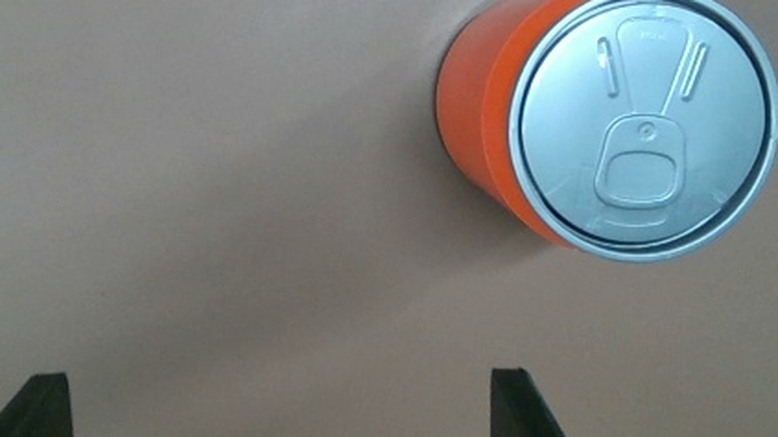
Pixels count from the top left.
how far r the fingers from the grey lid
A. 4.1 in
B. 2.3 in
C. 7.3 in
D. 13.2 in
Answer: D.
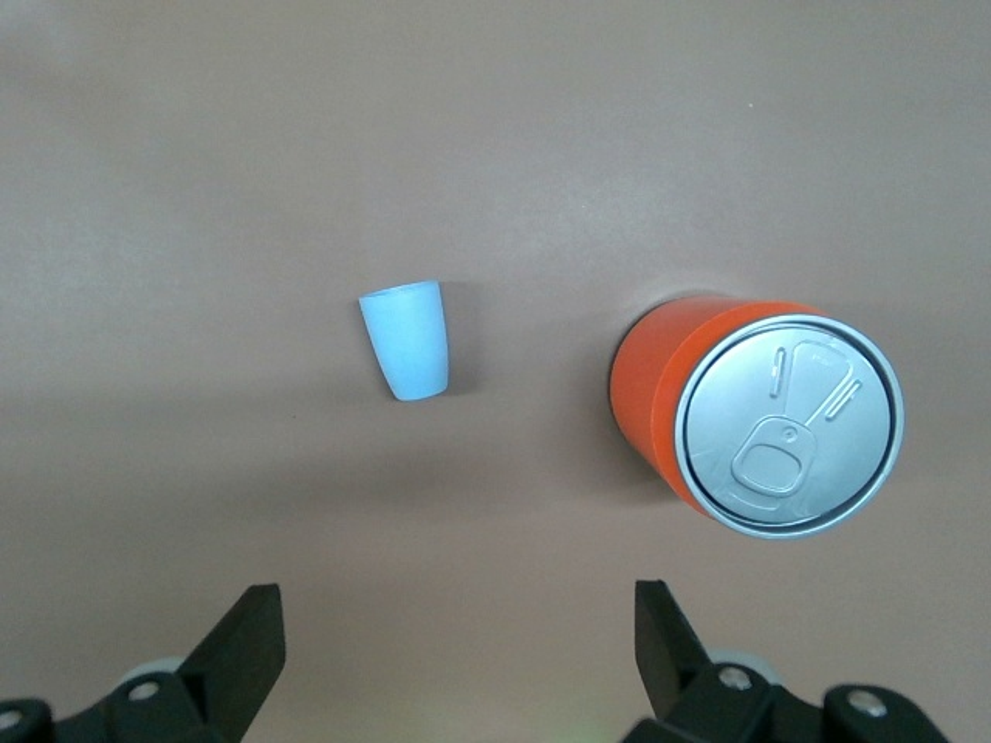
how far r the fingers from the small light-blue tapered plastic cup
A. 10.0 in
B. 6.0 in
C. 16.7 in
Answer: C.
